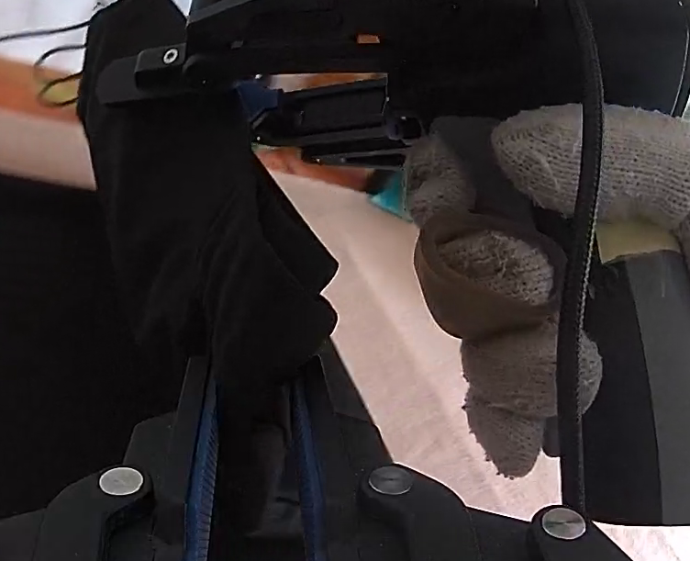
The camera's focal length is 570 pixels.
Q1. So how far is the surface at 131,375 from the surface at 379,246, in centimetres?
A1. Best guess: 27.7cm.

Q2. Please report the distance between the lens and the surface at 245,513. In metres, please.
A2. Approximately 0.126m.

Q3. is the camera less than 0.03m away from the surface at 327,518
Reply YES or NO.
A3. NO.

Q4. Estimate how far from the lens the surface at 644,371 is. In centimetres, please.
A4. About 10.6cm.

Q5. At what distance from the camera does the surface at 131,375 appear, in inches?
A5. 8.5in.

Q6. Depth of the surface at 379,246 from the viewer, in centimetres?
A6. Looks like 46.0cm.

